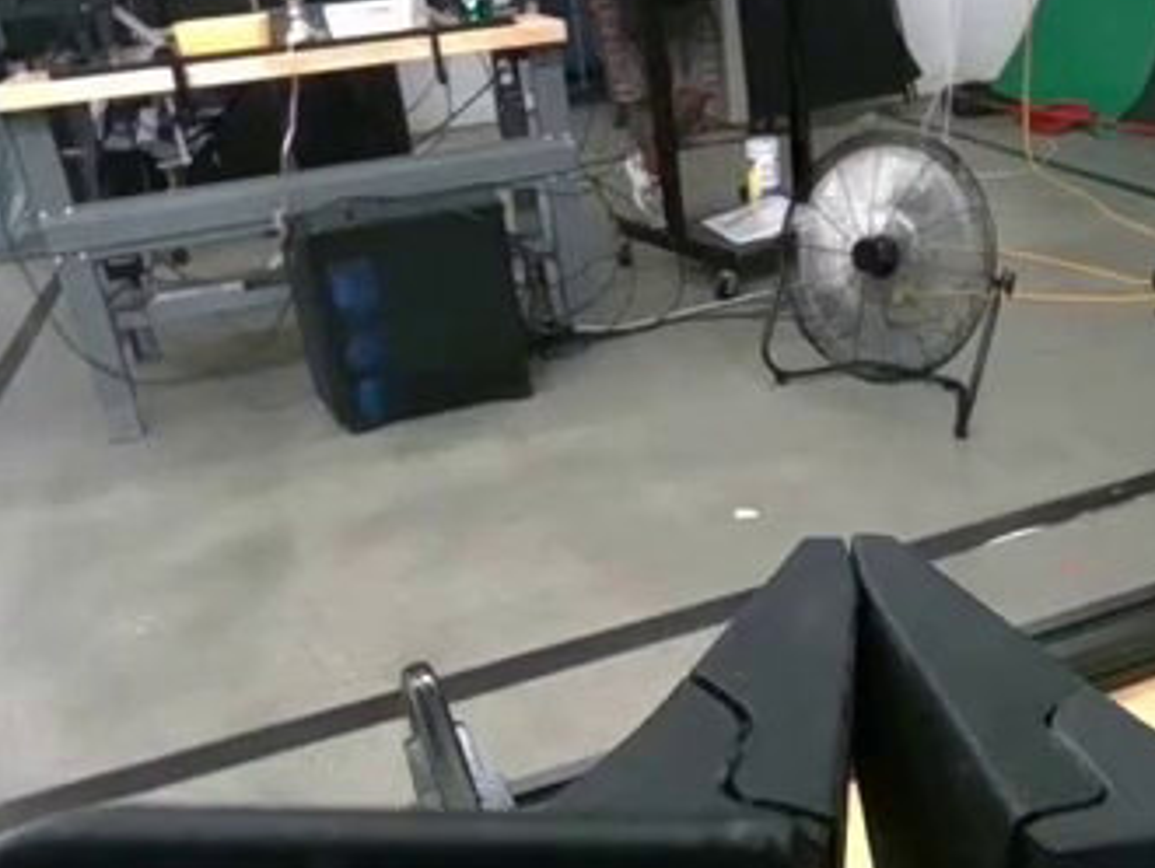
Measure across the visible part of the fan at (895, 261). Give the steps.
Actual size ≈ 50.8 cm
Edge pixels: (862, 377), (931, 142)
Apparent size = sqrt((931 - 862)^2 + (377 - 142)^2) = 245 px
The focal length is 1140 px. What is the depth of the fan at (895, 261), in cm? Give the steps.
Distance from the camera = focal length * actual size / apparent size = 1140 * 50.8 / 245 = 236.4 cm
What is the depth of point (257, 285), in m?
2.75
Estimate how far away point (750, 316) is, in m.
3.03
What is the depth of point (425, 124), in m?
3.02
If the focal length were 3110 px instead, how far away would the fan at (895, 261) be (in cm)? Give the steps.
Distance from the camera = focal length * actual size / apparent size = 3110 * 50.8 / 245 = 644.8 cm
